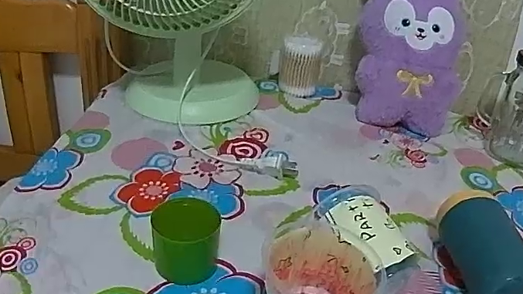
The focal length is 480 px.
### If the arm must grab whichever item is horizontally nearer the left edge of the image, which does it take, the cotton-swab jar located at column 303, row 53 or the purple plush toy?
the cotton-swab jar

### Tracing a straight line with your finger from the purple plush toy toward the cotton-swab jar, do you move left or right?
left

